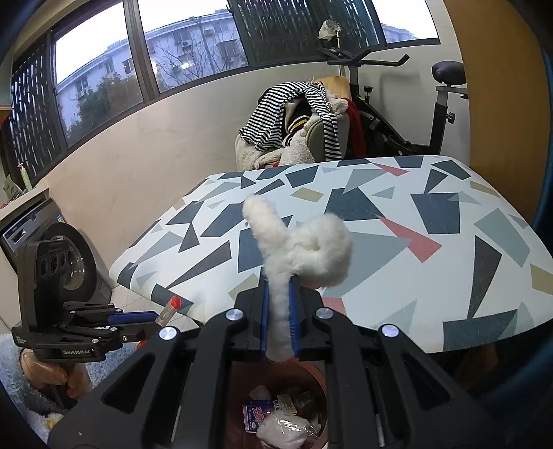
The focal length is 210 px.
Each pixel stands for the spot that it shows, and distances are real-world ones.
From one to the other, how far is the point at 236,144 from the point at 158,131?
0.486 m

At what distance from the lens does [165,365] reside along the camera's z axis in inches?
1.92

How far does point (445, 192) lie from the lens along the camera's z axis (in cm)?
34.5

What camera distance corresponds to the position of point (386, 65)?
96.8cm

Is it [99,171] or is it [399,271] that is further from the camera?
[99,171]

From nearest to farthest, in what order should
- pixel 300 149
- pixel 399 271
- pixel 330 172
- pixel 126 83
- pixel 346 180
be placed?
1. pixel 399 271
2. pixel 346 180
3. pixel 330 172
4. pixel 300 149
5. pixel 126 83

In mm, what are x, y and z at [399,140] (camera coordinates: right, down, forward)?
(633, -421, 919)

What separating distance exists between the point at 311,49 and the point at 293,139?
121.8cm

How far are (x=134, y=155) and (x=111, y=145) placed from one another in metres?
0.182

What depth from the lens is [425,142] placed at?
101.1 cm

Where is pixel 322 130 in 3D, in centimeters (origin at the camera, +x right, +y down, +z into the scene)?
(18.6, -37.2, 79.7)

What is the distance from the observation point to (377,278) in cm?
24.2

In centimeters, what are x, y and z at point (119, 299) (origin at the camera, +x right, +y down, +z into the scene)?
(-106.1, 53.0, 107.1)

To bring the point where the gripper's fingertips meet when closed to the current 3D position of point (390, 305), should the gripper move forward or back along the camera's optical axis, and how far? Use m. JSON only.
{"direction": "forward", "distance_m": 0.075}

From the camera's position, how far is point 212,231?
467 mm

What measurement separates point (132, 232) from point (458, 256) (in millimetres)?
1546

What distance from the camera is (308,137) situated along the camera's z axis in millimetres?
788

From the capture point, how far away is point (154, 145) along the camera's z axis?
3.430 feet

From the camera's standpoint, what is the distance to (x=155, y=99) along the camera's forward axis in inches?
39.88

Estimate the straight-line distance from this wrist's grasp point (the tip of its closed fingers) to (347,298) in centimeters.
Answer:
14.4

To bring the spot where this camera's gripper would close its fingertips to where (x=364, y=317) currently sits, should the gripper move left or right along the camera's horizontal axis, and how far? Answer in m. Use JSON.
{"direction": "right", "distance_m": 0.095}

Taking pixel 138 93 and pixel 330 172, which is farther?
pixel 138 93

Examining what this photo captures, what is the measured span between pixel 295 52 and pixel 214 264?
5.652 feet

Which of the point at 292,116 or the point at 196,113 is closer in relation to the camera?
the point at 292,116

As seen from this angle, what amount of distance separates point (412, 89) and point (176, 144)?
147.7 centimetres

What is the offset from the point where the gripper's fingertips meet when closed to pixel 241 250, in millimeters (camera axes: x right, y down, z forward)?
(-65, 15, 247)

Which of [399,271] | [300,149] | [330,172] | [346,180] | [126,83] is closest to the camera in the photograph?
[399,271]
